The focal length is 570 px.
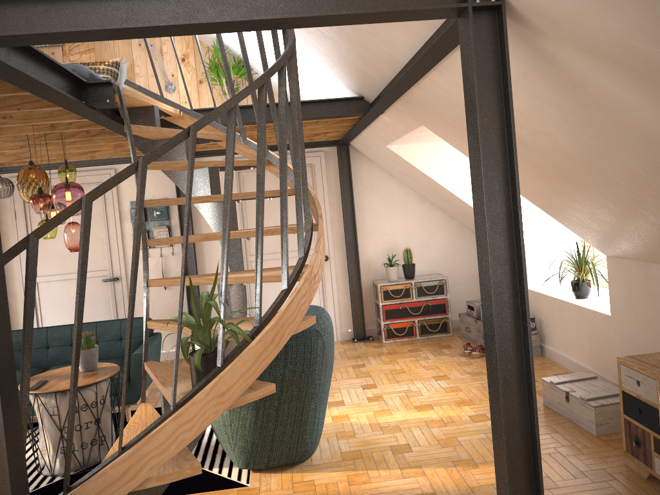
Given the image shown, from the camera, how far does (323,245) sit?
317cm

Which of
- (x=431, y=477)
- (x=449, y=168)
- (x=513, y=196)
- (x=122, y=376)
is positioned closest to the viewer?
(x=513, y=196)

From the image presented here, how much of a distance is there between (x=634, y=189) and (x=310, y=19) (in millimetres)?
1943

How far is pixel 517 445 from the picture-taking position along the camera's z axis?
2204 mm

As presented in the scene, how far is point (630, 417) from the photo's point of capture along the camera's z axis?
10.7 ft

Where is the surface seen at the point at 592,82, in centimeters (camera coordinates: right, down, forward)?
(104, -56, 226)

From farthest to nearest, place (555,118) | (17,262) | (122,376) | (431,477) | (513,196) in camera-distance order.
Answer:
1. (17,262)
2. (122,376)
3. (431,477)
4. (555,118)
5. (513,196)

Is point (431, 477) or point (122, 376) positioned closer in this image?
point (431, 477)

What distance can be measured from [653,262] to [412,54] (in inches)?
86.6

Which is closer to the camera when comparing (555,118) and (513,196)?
(513,196)

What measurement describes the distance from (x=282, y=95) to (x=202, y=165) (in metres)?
0.95

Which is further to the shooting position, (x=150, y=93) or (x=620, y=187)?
(x=150, y=93)

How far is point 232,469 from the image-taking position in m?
3.74

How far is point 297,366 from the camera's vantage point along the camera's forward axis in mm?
3547

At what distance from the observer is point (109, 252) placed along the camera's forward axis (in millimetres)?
6642

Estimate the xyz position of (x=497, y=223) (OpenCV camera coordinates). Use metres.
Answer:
(0.64, 0.00, 2.17)

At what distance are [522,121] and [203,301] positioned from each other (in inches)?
74.1

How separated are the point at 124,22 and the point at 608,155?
2.24m

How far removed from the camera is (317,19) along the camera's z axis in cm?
207

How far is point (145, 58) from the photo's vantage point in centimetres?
663

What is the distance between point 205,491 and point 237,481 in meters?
0.20

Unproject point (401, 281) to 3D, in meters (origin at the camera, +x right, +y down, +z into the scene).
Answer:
(0.83, 0.68, 6.62)

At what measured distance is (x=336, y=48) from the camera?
3.84 metres
